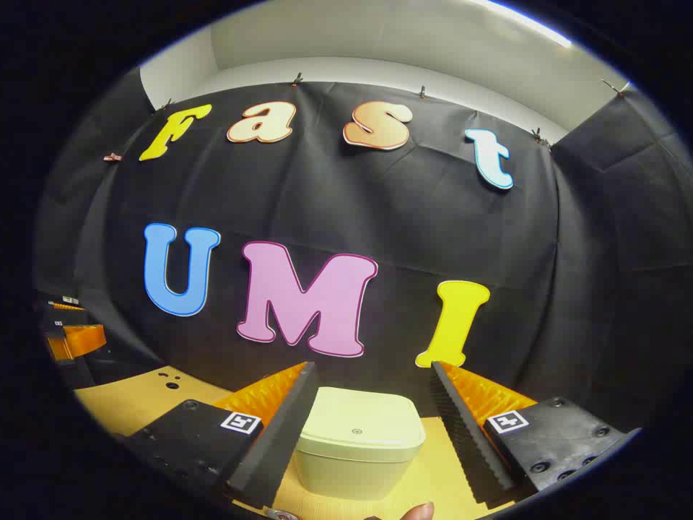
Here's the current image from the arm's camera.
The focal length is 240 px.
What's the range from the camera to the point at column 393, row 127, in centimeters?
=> 58.4 cm or so.
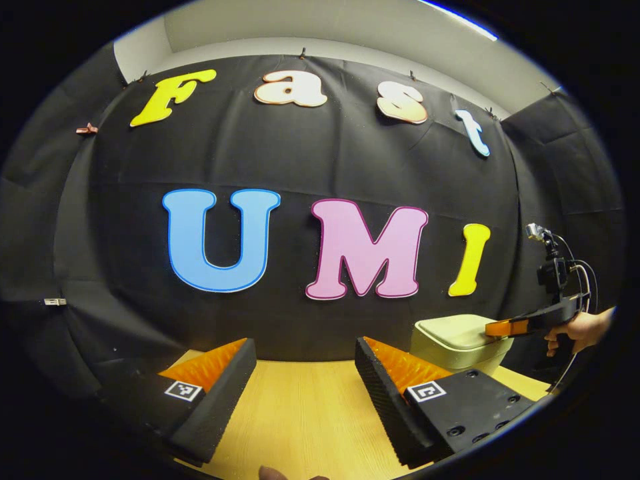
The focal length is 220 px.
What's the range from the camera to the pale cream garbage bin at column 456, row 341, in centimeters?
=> 28.7 cm or so.
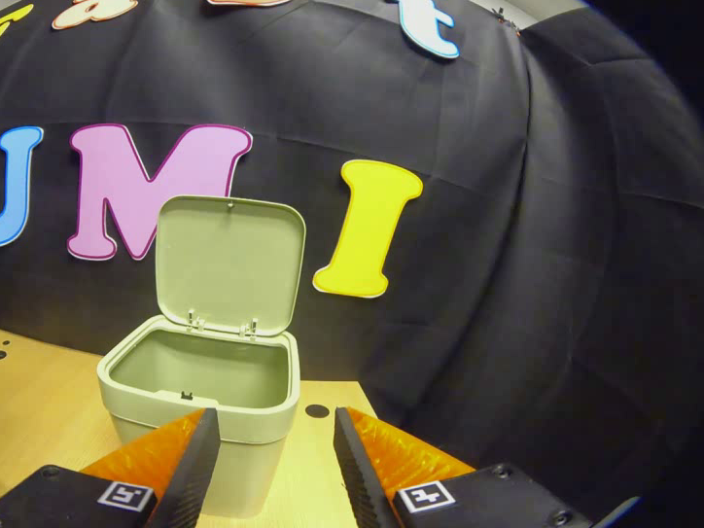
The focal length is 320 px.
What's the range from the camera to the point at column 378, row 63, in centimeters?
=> 50.2 cm or so.
